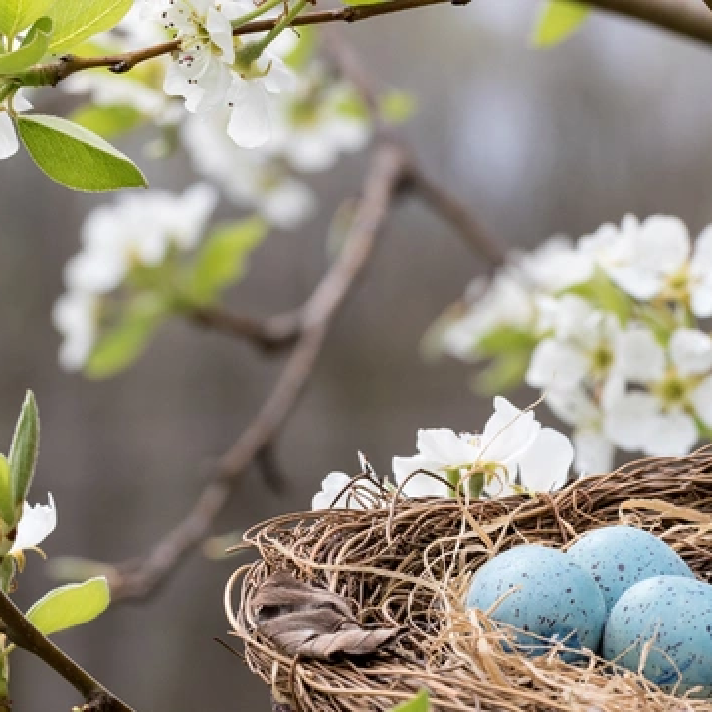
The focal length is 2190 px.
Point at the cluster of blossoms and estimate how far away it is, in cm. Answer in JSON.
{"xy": [613, 335], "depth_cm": 41.9}
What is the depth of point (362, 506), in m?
0.396
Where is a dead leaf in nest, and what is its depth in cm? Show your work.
Location: (313, 621)
Edge pixels: (253, 599), (382, 647)
Apparent span = √((382 - 253)² + (647 - 599)²) = 138 px
Actual span ≈ 2.2 cm
Distance = focal length × actual span / apparent span = 2190 × 2.2 / 138 = 34.9 cm
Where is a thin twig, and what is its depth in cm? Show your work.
Location: (283, 386)
Edge pixels: (140, 597), (406, 156)
Apparent span = √((406 - 140)² + (597 - 156)²) = 515 px
Actual span ≈ 12.6 cm
Distance = focal length × actual span / apparent span = 2190 × 12.6 / 515 = 53.6 cm
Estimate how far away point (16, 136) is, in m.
0.306
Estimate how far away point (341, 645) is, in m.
0.336
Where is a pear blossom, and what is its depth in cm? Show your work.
Location: (486, 458)
Edge pixels: (394, 472), (571, 446)
Apparent span = √((571 - 394)² + (472 - 446)²) = 179 px
Actual span ≈ 3.0 cm
Distance = focal length × actual span / apparent span = 2190 × 3.0 / 179 = 36.7 cm
